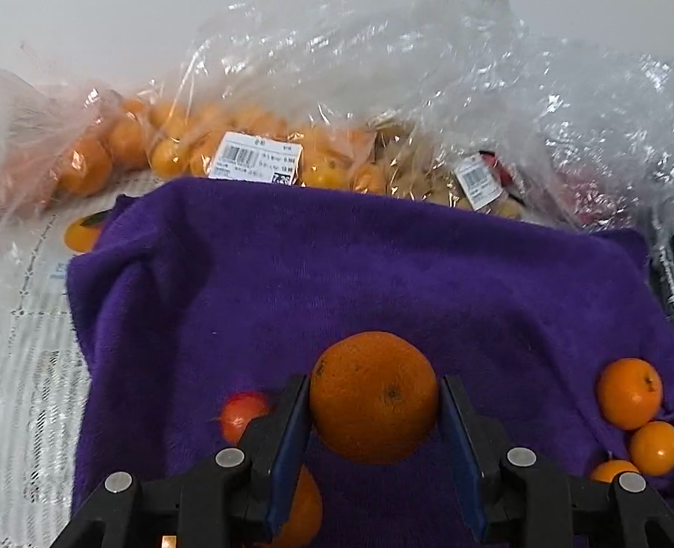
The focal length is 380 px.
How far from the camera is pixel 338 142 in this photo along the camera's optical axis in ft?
0.816

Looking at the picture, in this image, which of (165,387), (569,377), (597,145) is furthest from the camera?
(597,145)

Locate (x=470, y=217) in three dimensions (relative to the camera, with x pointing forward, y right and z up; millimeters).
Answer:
(226, 82, 36)

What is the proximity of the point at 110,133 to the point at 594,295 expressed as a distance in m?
0.380

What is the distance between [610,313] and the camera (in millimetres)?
233

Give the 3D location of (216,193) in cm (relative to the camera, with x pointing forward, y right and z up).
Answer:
(19.7, -6.6, 4.4)

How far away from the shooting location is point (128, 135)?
242 mm

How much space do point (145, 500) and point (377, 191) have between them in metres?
0.222

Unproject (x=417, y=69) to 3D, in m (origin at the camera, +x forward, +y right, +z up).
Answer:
(0.267, 0.060, 0.163)

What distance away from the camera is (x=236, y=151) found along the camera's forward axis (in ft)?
0.784

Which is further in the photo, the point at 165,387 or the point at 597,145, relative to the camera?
the point at 597,145

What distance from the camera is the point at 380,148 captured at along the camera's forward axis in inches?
10.62

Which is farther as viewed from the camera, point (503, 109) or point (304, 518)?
point (503, 109)

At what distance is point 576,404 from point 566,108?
9.58 inches

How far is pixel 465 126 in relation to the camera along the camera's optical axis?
268 mm

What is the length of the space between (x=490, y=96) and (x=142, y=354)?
296mm

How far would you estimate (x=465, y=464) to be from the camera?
0.250 ft

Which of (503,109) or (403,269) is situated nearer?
(403,269)

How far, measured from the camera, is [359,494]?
0.135 metres

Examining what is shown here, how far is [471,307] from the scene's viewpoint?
8.46 inches

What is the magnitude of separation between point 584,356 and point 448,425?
0.167 metres

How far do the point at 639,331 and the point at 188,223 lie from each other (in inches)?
12.04

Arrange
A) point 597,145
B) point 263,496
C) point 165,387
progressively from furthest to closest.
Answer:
1. point 597,145
2. point 165,387
3. point 263,496
